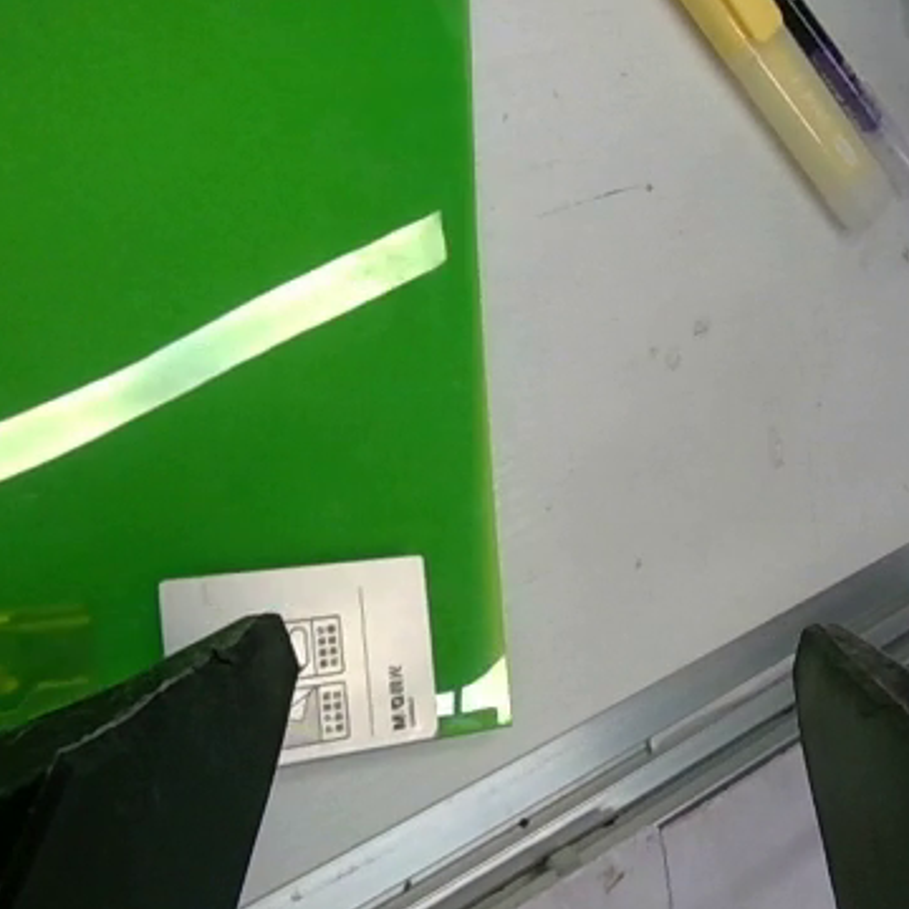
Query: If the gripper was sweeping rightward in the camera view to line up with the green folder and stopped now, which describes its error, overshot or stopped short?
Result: overshot
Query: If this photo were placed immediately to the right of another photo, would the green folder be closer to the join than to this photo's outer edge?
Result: yes
